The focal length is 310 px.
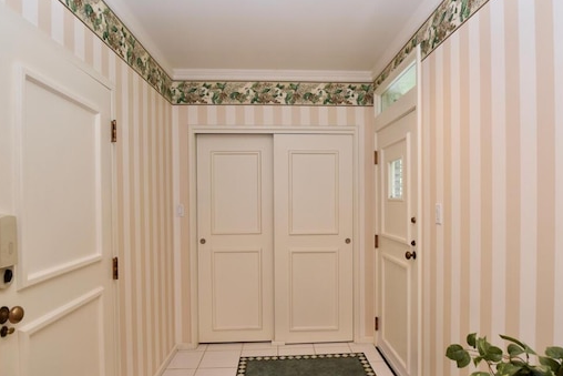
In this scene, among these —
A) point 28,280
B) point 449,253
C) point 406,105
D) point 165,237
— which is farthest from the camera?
point 165,237

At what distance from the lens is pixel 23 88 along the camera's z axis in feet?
3.62

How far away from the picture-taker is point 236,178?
280 centimetres

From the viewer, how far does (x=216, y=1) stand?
1.79m

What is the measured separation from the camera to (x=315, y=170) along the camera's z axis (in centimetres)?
276

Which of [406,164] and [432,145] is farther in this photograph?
[406,164]

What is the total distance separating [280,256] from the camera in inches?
107

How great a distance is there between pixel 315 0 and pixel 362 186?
151 centimetres

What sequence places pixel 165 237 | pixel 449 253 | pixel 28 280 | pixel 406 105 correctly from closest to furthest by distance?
pixel 28 280 < pixel 449 253 < pixel 406 105 < pixel 165 237

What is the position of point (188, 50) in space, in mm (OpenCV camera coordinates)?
(-679, -1010, 2381)

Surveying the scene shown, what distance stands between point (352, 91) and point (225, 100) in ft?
3.67

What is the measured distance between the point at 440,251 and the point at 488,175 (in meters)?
0.54

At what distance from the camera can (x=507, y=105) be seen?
118cm

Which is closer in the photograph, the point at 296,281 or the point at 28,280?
the point at 28,280

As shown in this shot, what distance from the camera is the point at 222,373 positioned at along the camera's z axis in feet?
7.37

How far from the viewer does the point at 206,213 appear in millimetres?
2777

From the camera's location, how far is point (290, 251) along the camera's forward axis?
8.95ft

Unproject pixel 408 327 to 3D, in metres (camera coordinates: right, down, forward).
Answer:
(0.86, 0.94, 1.99)

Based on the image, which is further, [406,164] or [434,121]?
[406,164]

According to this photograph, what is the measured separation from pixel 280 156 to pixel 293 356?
1.69 m

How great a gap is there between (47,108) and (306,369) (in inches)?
88.5

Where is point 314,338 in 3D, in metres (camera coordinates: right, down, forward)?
(0.30, 1.36, 2.69)

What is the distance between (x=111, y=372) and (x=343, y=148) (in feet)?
7.45
